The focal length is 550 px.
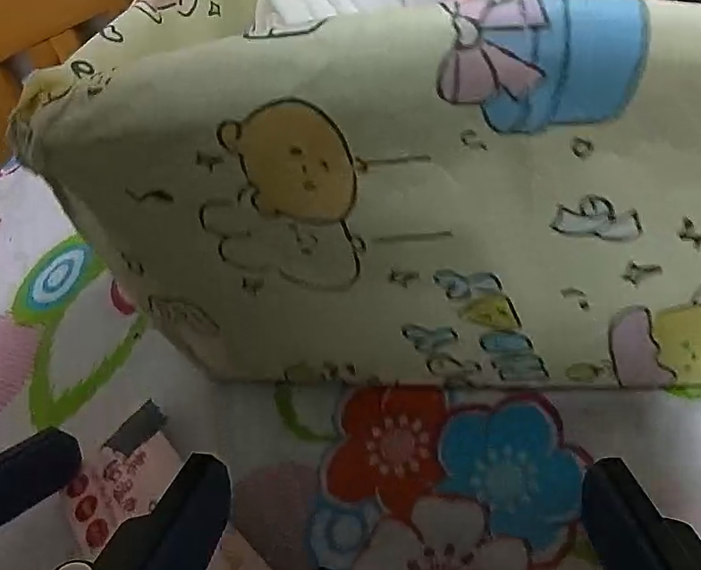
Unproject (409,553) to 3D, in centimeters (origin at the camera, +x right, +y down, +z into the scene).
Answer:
(1.2, 6.0, 11.3)

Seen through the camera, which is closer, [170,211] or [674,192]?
[674,192]

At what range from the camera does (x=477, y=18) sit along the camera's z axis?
0.06 meters

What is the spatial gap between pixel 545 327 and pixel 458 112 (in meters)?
0.05

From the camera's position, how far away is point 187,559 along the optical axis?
89 millimetres

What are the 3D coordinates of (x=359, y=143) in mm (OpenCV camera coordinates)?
(1, -21, 80)

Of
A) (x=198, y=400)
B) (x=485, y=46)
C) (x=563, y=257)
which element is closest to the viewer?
(x=485, y=46)

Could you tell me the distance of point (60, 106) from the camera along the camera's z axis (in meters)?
0.08

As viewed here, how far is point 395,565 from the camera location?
112mm

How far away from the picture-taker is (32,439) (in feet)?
0.44

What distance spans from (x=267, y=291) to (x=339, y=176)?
0.04m

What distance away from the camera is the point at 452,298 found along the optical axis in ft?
0.35

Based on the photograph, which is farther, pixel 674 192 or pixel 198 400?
pixel 198 400

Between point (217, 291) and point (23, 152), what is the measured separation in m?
0.05

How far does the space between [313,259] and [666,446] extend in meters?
0.09

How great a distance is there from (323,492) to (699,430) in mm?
95

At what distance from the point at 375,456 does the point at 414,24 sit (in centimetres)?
10.1

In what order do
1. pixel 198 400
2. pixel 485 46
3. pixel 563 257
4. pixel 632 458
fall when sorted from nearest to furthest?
pixel 485 46
pixel 563 257
pixel 632 458
pixel 198 400

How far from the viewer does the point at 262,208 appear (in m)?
0.09

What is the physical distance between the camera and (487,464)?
123 millimetres

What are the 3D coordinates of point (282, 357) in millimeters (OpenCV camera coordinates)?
(-17, 18, 135)

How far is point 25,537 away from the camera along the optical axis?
138 millimetres

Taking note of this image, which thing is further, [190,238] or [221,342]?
[221,342]
